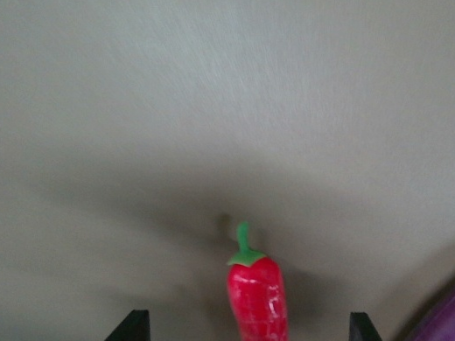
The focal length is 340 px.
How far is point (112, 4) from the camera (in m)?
0.168
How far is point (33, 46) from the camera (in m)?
0.167
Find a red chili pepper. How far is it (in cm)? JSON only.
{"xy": [255, 281], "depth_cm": 18.1}
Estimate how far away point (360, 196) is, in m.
0.202
